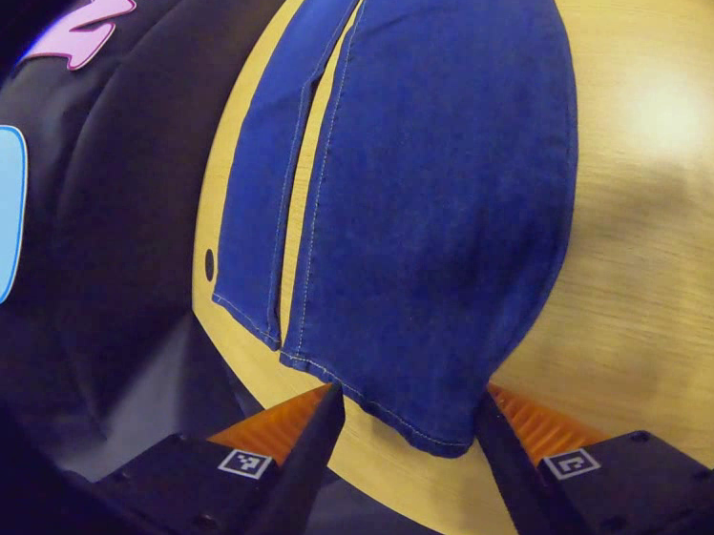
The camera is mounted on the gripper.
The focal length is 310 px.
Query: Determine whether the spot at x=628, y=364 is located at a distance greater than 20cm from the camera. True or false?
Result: False.
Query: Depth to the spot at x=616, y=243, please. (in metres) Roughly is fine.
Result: Approximately 0.08m.
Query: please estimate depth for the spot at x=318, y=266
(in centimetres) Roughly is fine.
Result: 21cm from the camera.
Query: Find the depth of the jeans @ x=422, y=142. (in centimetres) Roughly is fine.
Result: About 14cm.
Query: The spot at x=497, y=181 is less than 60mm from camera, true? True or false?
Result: False.
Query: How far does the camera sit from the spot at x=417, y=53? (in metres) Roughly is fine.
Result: Estimated at 0.14m.
